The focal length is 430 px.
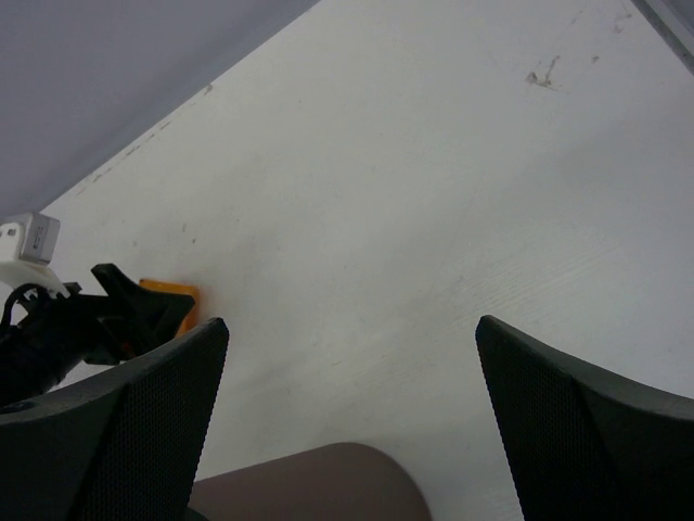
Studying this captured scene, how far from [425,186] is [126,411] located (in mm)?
381

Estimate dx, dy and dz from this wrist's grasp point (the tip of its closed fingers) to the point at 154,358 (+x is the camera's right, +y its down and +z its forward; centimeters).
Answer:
(-4.8, 0.5, -4.5)

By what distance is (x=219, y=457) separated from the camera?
46.9 centimetres

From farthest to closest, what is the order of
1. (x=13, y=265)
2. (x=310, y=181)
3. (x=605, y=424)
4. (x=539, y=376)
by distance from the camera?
(x=310, y=181) > (x=13, y=265) > (x=539, y=376) > (x=605, y=424)

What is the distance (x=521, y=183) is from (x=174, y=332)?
36.9cm

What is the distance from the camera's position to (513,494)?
13.75 inches

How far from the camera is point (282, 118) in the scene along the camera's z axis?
522 mm

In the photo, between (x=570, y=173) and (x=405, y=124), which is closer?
(x=570, y=173)

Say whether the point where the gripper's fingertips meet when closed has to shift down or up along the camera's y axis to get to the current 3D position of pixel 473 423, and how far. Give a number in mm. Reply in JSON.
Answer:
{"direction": "down", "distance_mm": 119}

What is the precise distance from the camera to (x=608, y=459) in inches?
2.82

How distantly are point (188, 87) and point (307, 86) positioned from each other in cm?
20.5

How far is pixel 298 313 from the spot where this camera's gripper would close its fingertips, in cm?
32.1

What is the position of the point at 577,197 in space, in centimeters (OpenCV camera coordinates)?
(19.5, -6.2, 37.2)

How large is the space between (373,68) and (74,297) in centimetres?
38.6

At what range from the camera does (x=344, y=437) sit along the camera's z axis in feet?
1.36

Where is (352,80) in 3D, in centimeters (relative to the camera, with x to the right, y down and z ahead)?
(-0.3, -21.5, 49.1)

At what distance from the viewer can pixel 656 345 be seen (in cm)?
32.9

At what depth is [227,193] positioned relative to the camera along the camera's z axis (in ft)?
1.76

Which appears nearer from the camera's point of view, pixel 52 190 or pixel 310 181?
pixel 310 181

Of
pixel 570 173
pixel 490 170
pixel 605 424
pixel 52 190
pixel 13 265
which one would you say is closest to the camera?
pixel 605 424

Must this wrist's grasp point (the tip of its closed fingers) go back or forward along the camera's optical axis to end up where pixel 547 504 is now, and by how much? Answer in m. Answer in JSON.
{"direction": "back", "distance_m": 0.054}

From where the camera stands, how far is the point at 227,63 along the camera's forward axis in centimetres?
58.3

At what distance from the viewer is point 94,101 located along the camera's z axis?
59.2 centimetres

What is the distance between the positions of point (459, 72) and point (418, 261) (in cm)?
20.2

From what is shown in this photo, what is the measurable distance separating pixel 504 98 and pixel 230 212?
0.34 meters

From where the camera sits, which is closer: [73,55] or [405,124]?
[405,124]

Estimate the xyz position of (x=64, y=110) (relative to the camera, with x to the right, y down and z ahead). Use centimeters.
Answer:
(-40.6, -21.9, 58.7)
